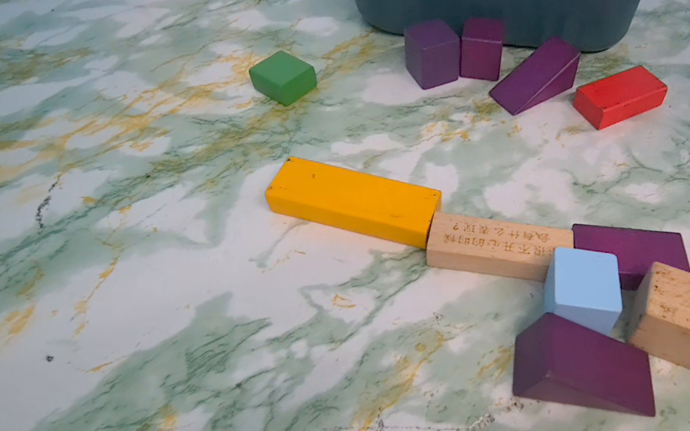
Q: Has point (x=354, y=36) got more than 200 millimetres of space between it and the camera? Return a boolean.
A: True
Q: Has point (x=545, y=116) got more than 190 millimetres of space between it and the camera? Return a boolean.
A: True
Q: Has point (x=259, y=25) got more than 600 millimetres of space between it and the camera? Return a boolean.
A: False
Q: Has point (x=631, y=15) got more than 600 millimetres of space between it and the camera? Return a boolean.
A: False
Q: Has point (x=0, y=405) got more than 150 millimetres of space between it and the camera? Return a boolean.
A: True
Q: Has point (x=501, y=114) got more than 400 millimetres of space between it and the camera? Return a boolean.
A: False
